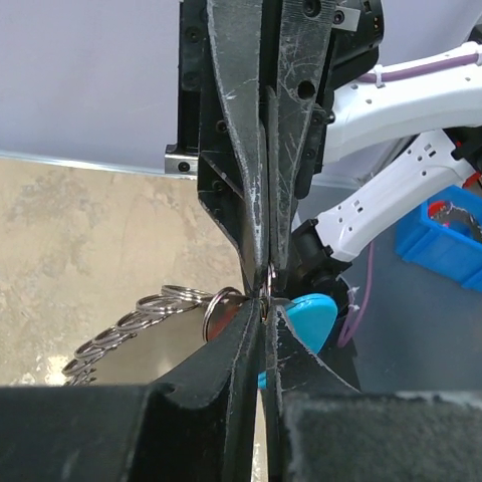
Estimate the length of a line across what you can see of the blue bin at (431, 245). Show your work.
Actual size ≈ 18.1 cm
Edge pixels: (445, 275), (480, 198)
Size in the image = √((480 - 445)² + (275 - 198)²) = 85 px
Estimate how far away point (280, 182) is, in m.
0.152
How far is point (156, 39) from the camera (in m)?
0.557
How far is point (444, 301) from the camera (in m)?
0.753
